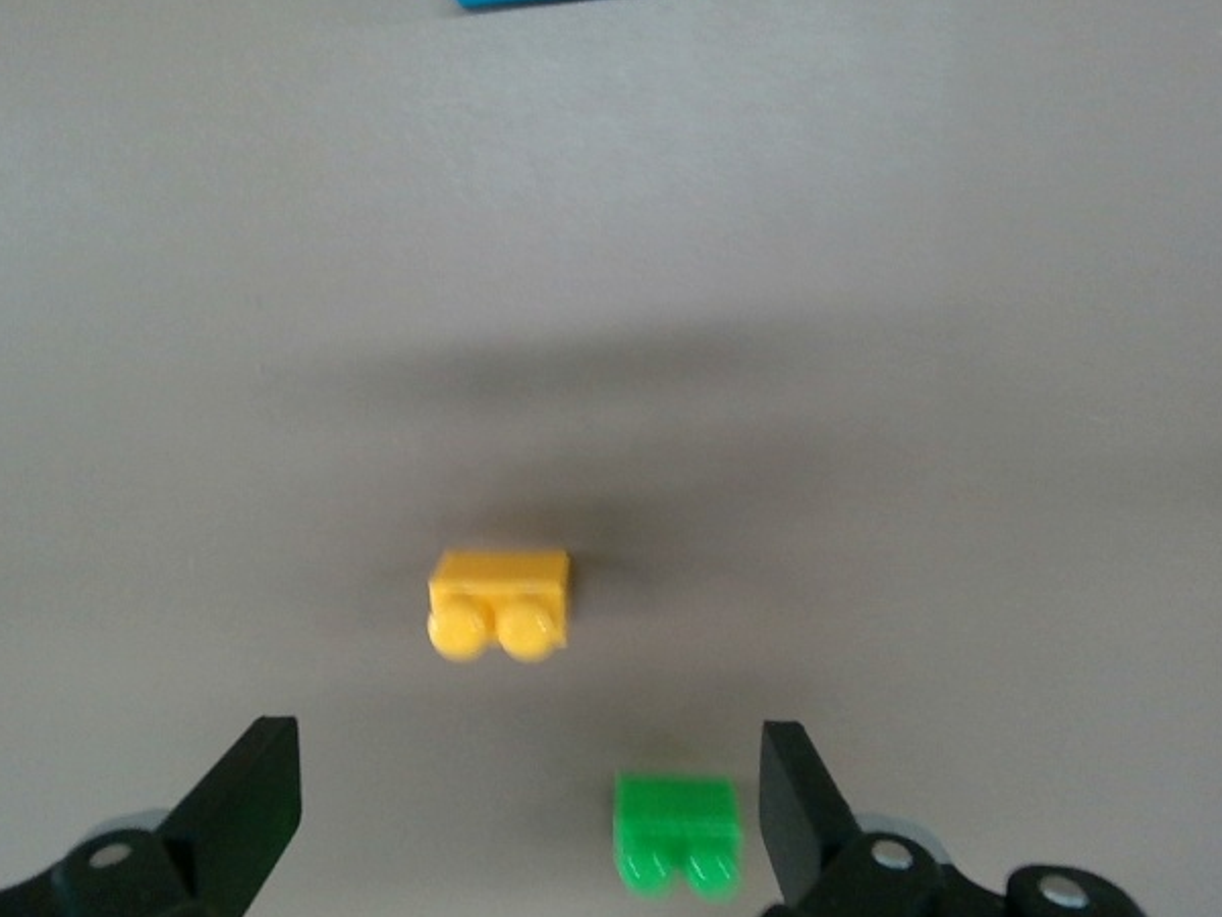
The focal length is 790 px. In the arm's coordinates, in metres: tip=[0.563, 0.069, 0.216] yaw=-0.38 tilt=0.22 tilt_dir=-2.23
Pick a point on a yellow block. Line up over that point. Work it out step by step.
Yellow block: at (502, 604)
Where the gripper would land: (588, 431)
Error right in the picture ≈ -0.040 m
Error up in the picture ≈ -0.071 m
Picture right, in the arm's axes = (cos(yaw), sin(yaw)) = (cos(-0.38), sin(-0.38)) = (0.929, -0.371)
Picture up, in the arm's axes = (-sin(yaw), cos(yaw)) = (0.371, 0.929)
Move = error right · picture right + error up · picture up = -0.040 · (0.929, -0.371) + (-0.071) · (0.371, 0.929) = (-0.064, -0.051) m
Target = tip + move = (0.563, 0.069) + (-0.064, -0.051) = (0.499, 0.018) m
Distance to move = √((-0.064)² + (-0.051)²) = 0.082 m
Lined up already (within 0.02 m)? 0.082 ≥ 0.02, so no
